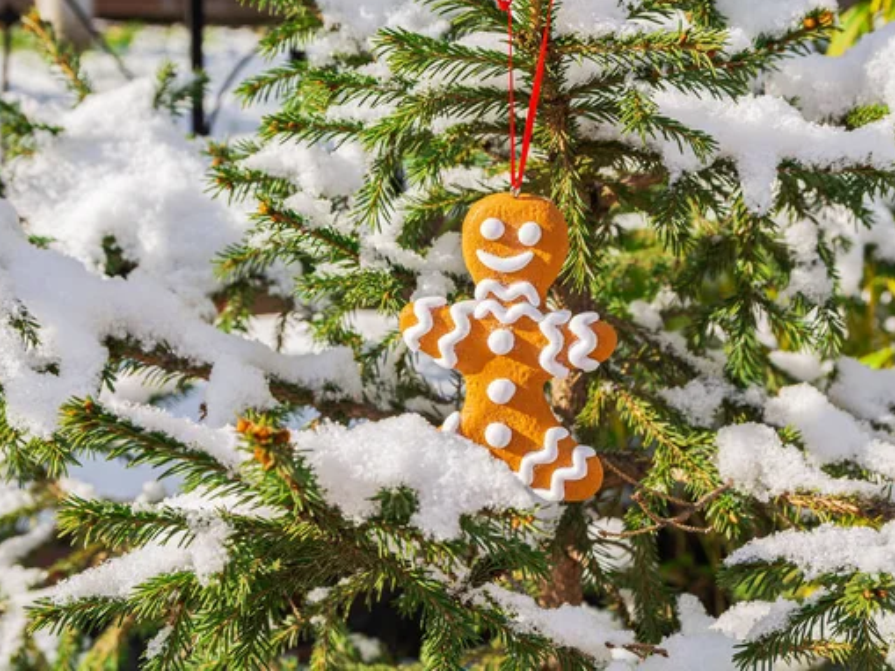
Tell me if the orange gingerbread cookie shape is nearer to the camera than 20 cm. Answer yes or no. no
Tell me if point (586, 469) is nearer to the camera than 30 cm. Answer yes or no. no
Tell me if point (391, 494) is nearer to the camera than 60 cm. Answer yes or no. yes
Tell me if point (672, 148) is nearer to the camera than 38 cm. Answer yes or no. no
